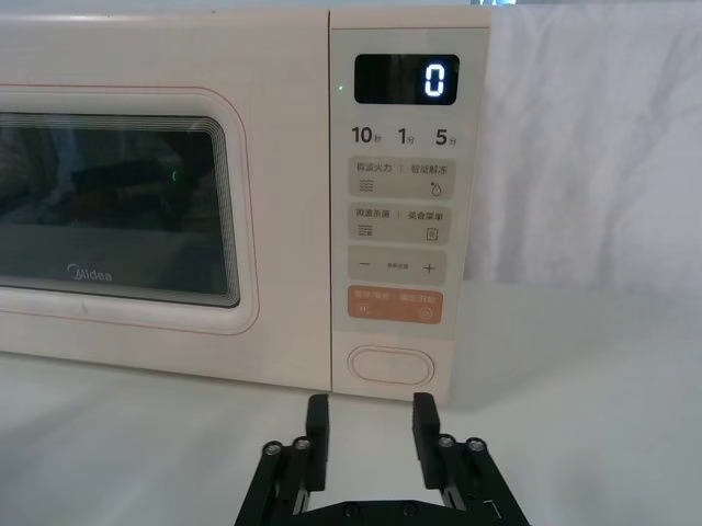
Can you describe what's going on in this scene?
A pale Midea microwave with a dark door window and a control panel sits on a white surface. Its lit display shows a 0, and a pale, wrinkled covering hangs in the background. A black two-fingered gripper points toward it from below.
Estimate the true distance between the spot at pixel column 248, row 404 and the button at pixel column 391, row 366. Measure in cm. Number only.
10.8
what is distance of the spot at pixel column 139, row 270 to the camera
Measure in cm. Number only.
30.0
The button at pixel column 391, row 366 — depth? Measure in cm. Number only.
28.9
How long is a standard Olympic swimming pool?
A standard Olympic swimming pool is 50 metres long.
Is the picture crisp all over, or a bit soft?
A bit soft, especially the small lettering.
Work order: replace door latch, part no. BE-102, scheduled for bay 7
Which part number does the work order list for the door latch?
BE-102
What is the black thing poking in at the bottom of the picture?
It's a two-fingered gripper, probably the one the camera is attached to.
